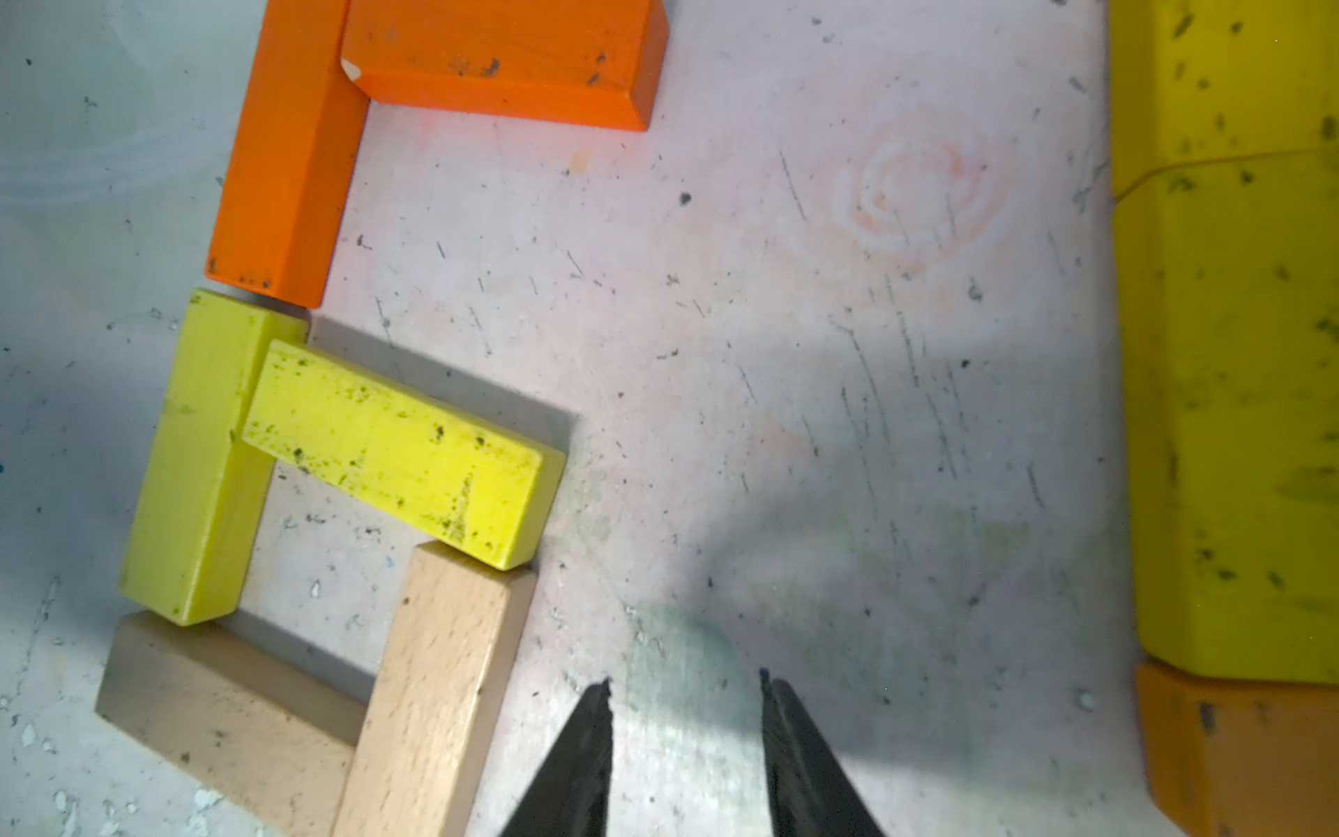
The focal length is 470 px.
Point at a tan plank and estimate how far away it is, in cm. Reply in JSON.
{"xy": [462, 608], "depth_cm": 12.0}
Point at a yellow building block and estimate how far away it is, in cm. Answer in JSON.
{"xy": [1224, 231], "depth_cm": 8.8}
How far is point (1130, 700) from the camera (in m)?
0.10
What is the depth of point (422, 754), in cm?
12.2
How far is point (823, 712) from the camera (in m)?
0.11
